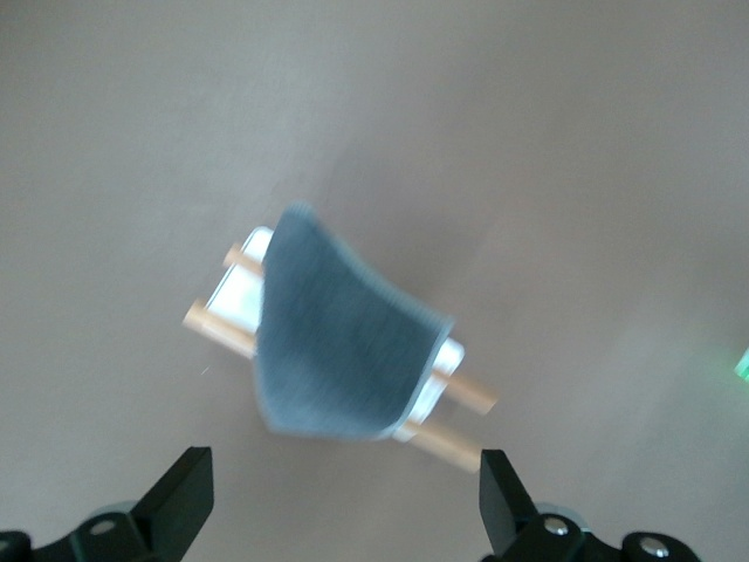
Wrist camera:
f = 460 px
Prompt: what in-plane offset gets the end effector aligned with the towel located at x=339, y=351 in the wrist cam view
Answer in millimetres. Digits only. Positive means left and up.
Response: [15, 7]

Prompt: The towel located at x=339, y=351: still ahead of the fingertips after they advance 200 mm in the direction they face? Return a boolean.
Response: False

